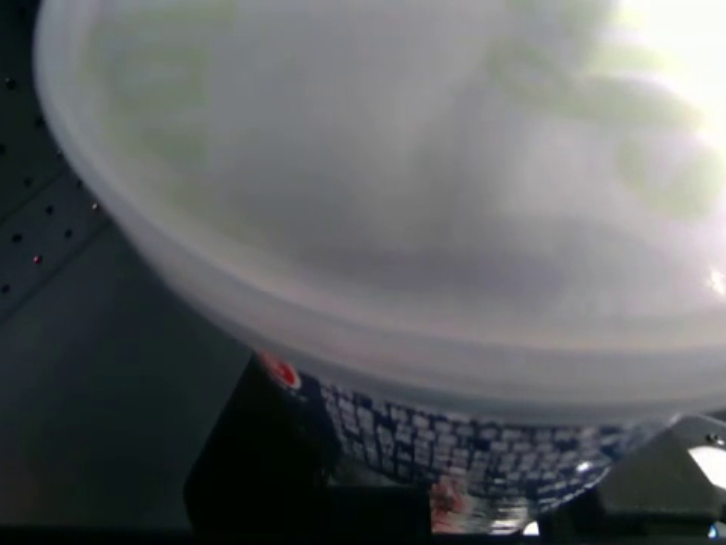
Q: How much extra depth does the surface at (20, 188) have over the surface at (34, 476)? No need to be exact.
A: Close to 40 mm.
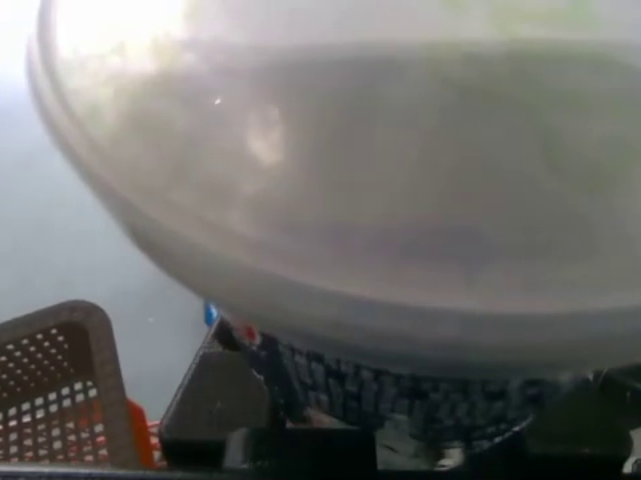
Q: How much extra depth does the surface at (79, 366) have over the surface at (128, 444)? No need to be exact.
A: Close to 68 mm.
